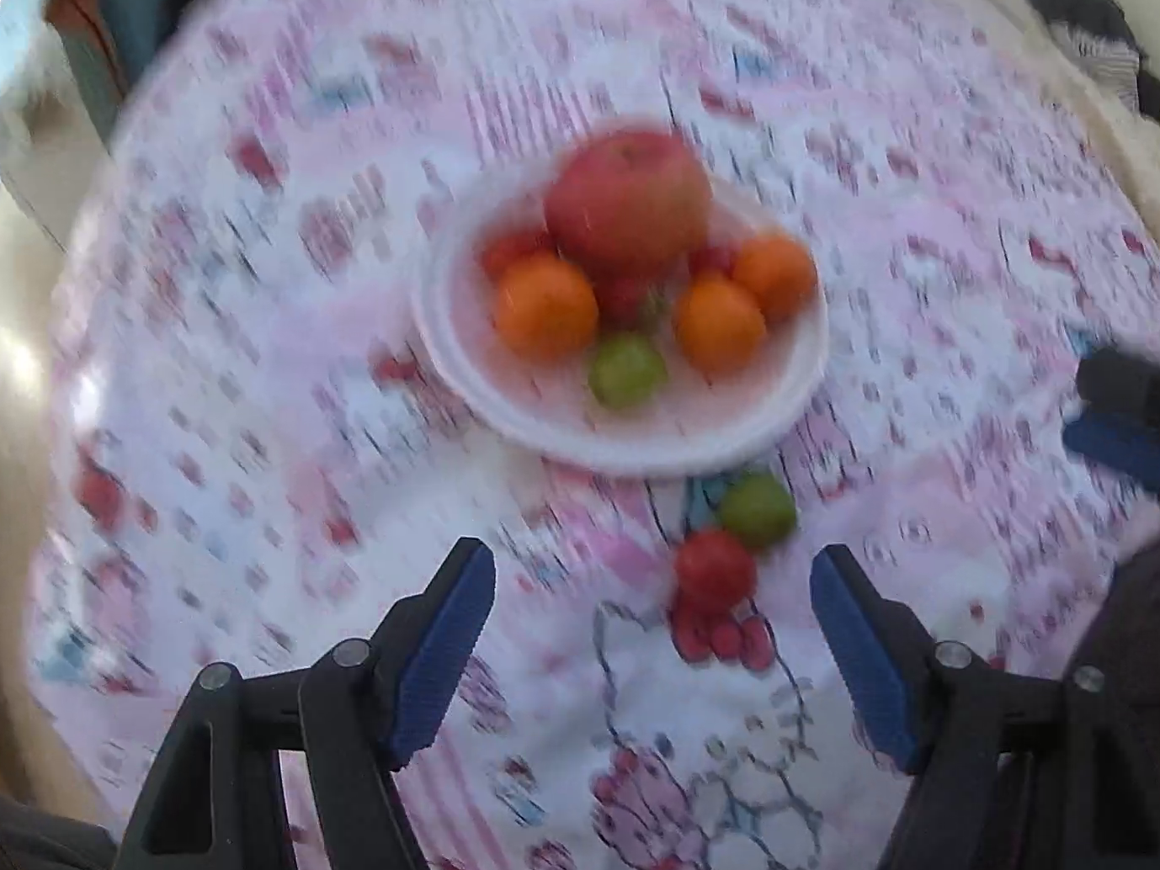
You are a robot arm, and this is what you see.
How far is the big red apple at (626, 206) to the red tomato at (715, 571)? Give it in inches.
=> 6.0 inches
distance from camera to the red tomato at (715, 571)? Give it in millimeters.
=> 181 millimeters
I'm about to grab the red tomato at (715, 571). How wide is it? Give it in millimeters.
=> 30 millimeters
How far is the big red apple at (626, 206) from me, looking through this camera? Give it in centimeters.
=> 21.0 centimeters
